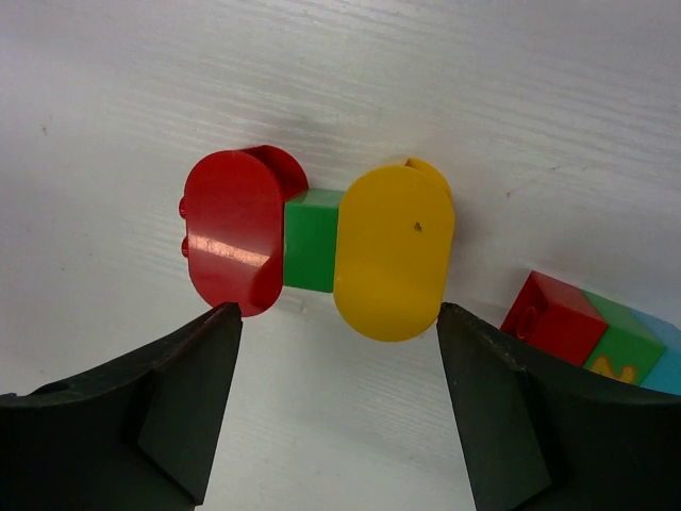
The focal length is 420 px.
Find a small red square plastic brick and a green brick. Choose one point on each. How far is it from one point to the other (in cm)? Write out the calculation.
Small red square plastic brick: at (551, 316), depth: about 13.7 cm
Green brick: at (311, 213), depth: about 14.2 cm
Offset across the image: about 8.7 cm
Depth offset = 14.2 - 13.7 = 0.5 cm
Distance = sqrt(offset across the image^2 + depth offset^2) = sqrt(8.7^2 + 0.5^2) = 8.7 cm
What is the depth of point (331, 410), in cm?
20.5
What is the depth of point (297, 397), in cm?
20.7
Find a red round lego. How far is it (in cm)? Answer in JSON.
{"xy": [232, 201], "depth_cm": 14.6}
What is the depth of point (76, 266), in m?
0.211
